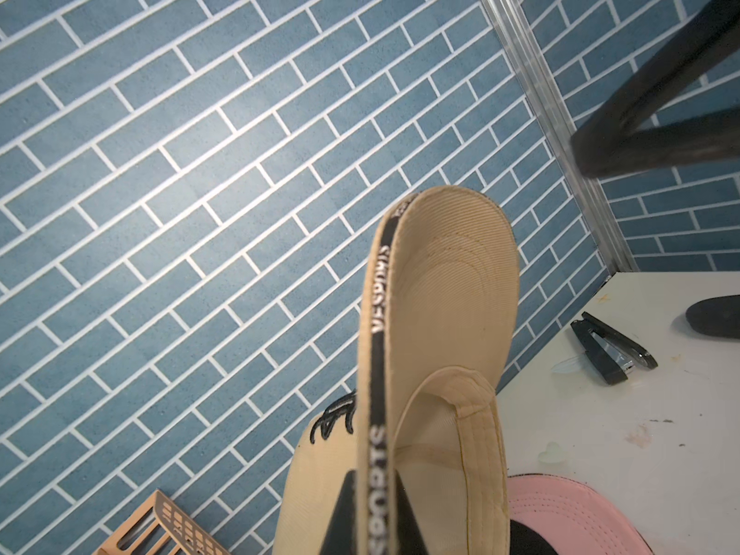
Camera-to-pixel (273, 490) range? Round it. Answer: 47 cm
the depth at the black stapler at pixel (611, 348)? Round it. Answer: 46 cm
does pixel (151, 102) sit further than 100 cm away from the lens
Answer yes or no. Answer: No
Is pixel (327, 226) more than 20 cm from where the picture was taken? Answer yes or no. Answer: Yes
Is pixel (28, 73) farther from the camera than pixel (691, 305)? Answer yes or no. Answer: No
Find the distance between pixel (573, 17) and the camera. Round it. Answer: 47 cm
